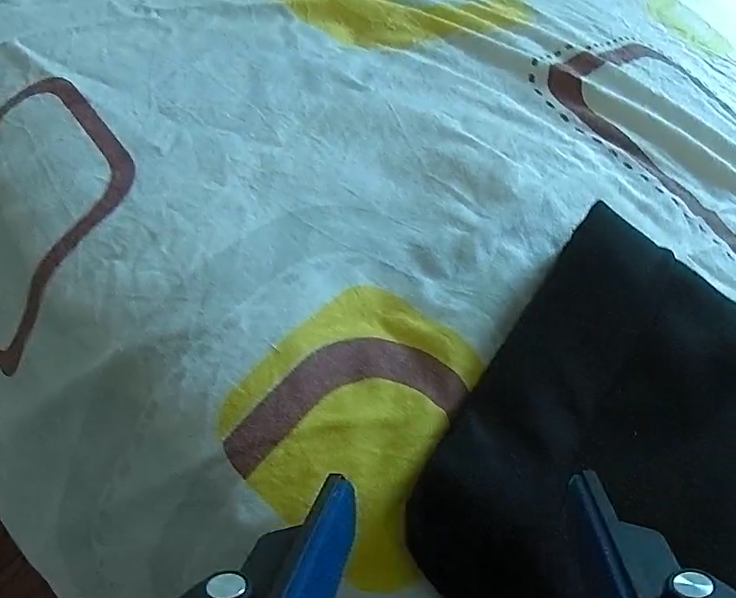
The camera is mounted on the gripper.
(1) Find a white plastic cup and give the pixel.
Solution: white plastic cup not visible
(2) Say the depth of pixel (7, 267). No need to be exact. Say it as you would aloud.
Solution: sixteen centimetres
